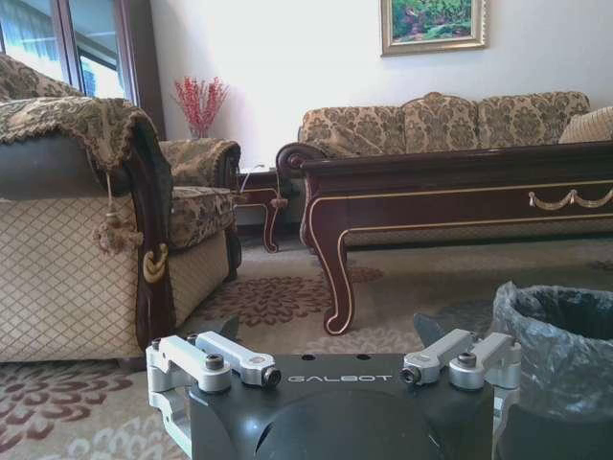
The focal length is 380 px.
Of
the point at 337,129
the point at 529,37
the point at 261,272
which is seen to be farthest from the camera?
the point at 529,37

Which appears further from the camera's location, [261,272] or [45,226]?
[261,272]

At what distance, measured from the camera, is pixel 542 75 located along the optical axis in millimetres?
2886

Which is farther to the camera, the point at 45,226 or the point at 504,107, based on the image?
the point at 504,107

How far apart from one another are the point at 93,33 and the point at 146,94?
52.6 centimetres

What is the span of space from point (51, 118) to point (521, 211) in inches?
44.63

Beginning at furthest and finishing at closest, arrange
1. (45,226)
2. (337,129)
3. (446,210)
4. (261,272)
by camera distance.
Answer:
1. (337,129)
2. (261,272)
3. (446,210)
4. (45,226)

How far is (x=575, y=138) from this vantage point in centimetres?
239.1

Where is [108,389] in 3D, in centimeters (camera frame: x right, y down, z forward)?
(-47.1, 36.4, 88.4)

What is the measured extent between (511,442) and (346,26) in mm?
3045

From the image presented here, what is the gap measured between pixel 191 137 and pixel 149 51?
2.294 ft

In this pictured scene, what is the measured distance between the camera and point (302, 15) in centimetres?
290.5

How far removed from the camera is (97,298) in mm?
901

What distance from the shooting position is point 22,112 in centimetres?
72.5

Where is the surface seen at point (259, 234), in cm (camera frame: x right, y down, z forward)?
(-38.6, -0.9, 297.6)

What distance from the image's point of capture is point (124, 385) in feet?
2.954

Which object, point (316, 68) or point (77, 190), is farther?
point (316, 68)

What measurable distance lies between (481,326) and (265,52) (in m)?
2.667

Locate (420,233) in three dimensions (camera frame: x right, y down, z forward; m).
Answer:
(0.647, -0.012, 2.183)

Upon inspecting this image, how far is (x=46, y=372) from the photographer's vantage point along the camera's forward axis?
985 millimetres

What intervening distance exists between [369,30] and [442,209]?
2.398 metres

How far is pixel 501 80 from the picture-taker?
2909 mm

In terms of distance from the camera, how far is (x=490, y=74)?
2.907 m
